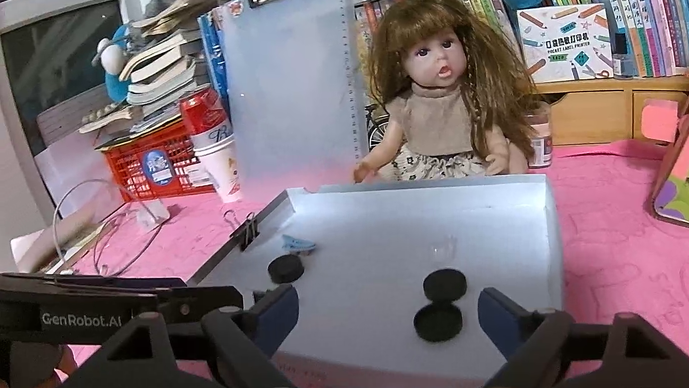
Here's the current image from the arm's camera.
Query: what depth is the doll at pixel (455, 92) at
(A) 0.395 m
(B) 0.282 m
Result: (A)
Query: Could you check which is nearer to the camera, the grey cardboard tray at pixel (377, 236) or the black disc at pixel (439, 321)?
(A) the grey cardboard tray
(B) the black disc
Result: (B)
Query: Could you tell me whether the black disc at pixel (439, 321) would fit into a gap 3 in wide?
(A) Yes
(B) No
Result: (A)
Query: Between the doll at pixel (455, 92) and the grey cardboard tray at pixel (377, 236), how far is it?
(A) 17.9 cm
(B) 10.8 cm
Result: (A)
